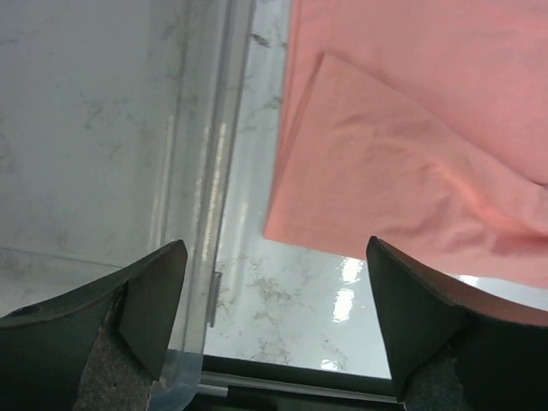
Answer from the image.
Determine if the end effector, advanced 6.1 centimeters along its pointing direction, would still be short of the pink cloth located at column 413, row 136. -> yes
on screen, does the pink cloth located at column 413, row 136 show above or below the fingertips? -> above
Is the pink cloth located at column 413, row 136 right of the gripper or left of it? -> right
